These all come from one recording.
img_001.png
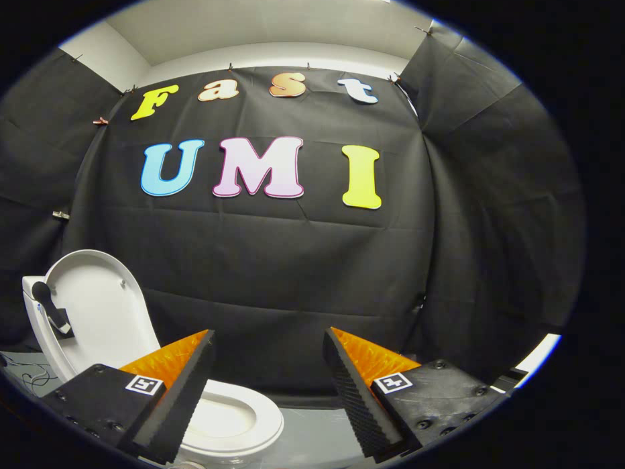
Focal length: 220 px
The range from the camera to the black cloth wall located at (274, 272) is 29.7 inches.
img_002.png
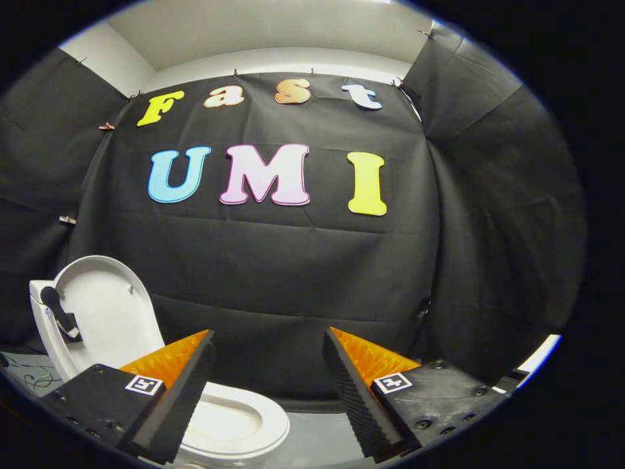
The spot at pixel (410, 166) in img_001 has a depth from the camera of 33.7 inches.
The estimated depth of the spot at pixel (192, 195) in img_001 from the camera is 31.1 inches.
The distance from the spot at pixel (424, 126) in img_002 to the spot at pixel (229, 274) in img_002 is 48.6 inches.
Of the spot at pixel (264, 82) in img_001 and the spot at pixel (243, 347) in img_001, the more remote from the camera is the spot at pixel (264, 82) in img_001.
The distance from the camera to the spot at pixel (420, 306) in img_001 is 31.2 inches.
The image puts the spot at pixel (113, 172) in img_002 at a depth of 32.9 inches.
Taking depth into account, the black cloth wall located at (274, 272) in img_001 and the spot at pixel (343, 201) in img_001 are 15.3 inches apart.
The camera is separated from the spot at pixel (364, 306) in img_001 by 29.7 inches.
